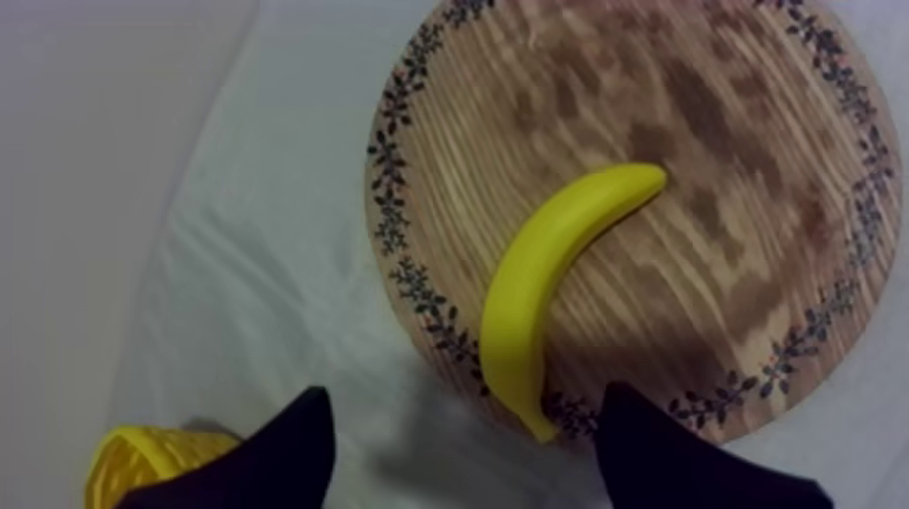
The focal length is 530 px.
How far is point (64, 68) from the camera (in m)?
0.281
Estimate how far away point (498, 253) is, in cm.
31.0
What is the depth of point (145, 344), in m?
0.442
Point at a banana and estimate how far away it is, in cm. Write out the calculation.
Pixel: (541, 284)
Opposite edges: (503, 405), (606, 168)
Apparent size = sqrt((606 - 503)^2 + (405 - 168)^2) = 258 px
Actual size: about 14.4 cm
Depth = focal length * actual size / apparent size = 530 * 14.4 / 258 = 29.6 cm
